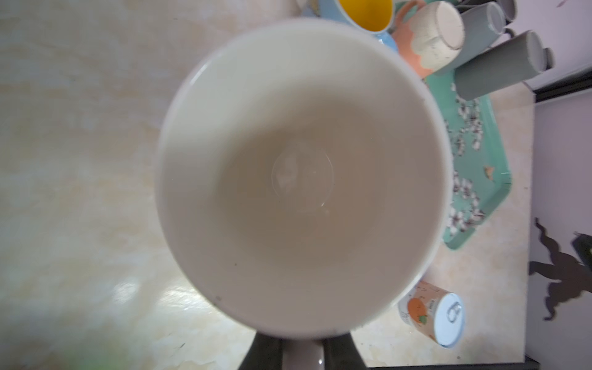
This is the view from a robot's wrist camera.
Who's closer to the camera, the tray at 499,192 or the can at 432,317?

the can

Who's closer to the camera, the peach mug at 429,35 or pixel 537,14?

the peach mug at 429,35

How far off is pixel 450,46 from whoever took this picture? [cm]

29.4 cm

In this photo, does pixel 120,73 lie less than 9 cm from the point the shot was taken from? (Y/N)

N

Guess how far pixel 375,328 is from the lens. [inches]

12.8 in

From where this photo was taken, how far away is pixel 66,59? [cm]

20.0 cm

